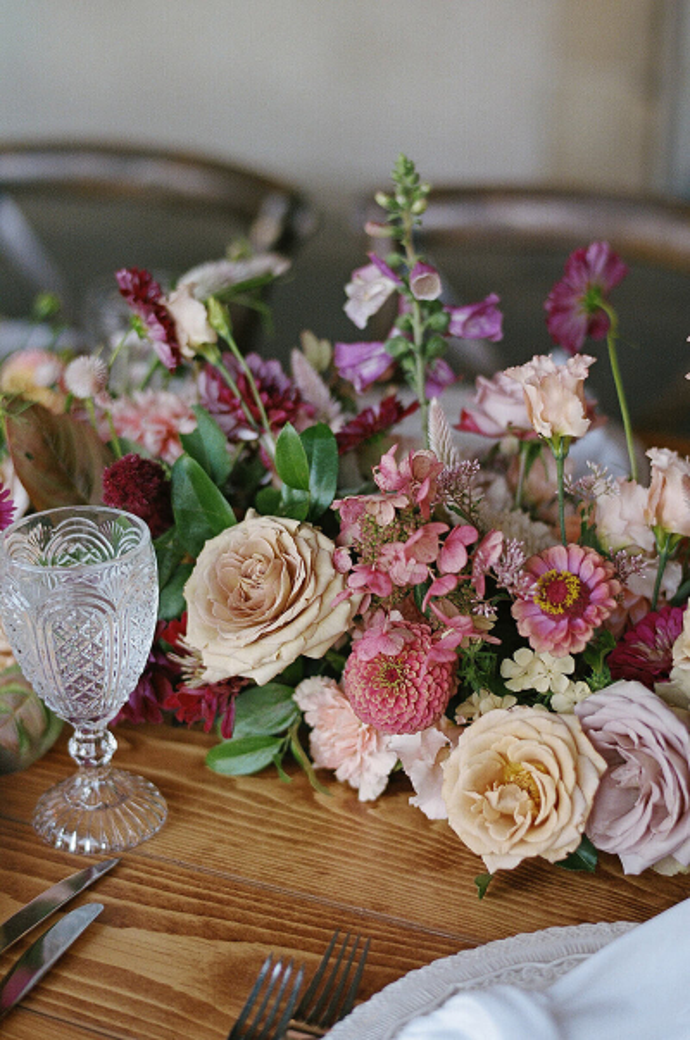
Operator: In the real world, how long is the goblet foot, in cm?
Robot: Approximately 7.3cm.
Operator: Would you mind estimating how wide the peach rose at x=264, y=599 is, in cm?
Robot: I'd put it at 9.3cm.
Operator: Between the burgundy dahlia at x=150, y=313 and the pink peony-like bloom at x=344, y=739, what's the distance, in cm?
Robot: Just about 27.2cm.
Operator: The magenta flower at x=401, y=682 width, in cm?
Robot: I'd put it at 6.0cm.
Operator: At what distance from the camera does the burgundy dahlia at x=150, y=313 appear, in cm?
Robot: I'd say 95.3cm.
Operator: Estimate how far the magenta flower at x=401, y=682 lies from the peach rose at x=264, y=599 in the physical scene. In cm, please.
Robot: It comes to 8.5cm.
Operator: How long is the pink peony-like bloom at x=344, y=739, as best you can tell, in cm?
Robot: Around 7.6cm long.
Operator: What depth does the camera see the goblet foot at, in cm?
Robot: Estimated at 88.5cm.
